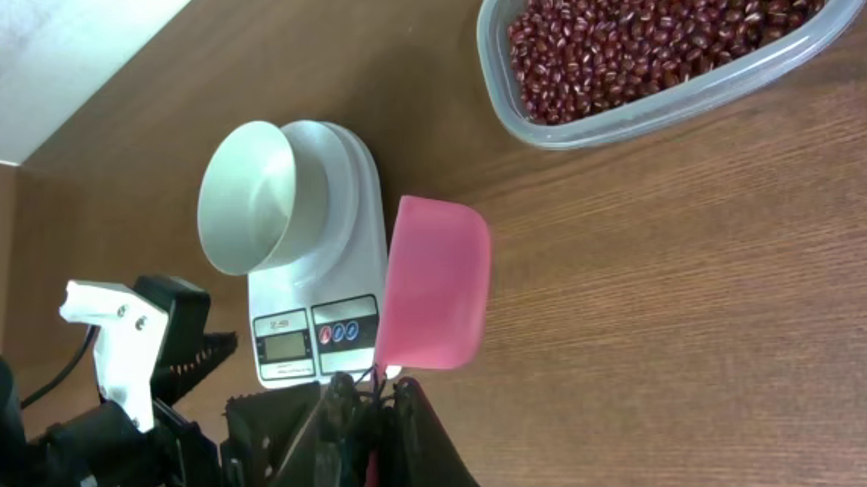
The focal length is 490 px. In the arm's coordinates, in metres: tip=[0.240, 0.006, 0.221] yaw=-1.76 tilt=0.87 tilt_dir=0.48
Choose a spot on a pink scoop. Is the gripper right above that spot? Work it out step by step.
Pink scoop: pixel (438, 276)
Going straight down, the gripper lands at: (631, 355)
Gap right in the picture ≈ 0.006 m, ignoring height (the point only appears left of the landing spot because of the viewpoint)
Gap up in the picture ≈ 0.025 m
Picture right, in the arm's axes = (cos(yaw), sin(yaw)) = (cos(-1.76), sin(-1.76)) = (-0.188, -0.982)
Picture up, in the arm's axes = (-sin(yaw), cos(yaw)) = (0.982, -0.188)
Move = gap right * picture right + gap up * picture up = 0.006 * (-0.188, -0.982) + 0.025 * (0.982, -0.188) = (0.023, -0.011) m
New position = tip + move = (0.240, 0.006) + (0.023, -0.011) = (0.263, -0.005) m
Distance to move = sqrt(0.023^2 + (-0.011)^2) = 0.025 m
Lined up (within 0.02 m)? 0.025 >= 0.02, so no
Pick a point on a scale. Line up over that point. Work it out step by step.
Scale: pixel (316, 296)
Going straight down, the gripper lands at: (631, 355)
Gap right in the picture ≈ -0.227 m
Gap up in the picture ≈ 0.040 m
Picture right, in the arm's axes = (cos(yaw), sin(yaw)) = (cos(-1.76), sin(-1.76)) = (-0.188, -0.982)
Picture up, in the arm's axes = (-sin(yaw), cos(yaw)) = (0.982, -0.188)
Move = gap right * picture right + gap up * picture up = -0.227 * (-0.188, -0.982) + 0.040 * (0.982, -0.188) = (0.082, 0.215) m
New position = tip + move = (0.240, 0.006) + (0.082, 0.215) = (0.322, 0.221) m
Distance to move = sqrt(0.082^2 + 0.215^2) = 0.230 m
Lined up before moving (within 0.02 m)? 0.230 >= 0.02, so no
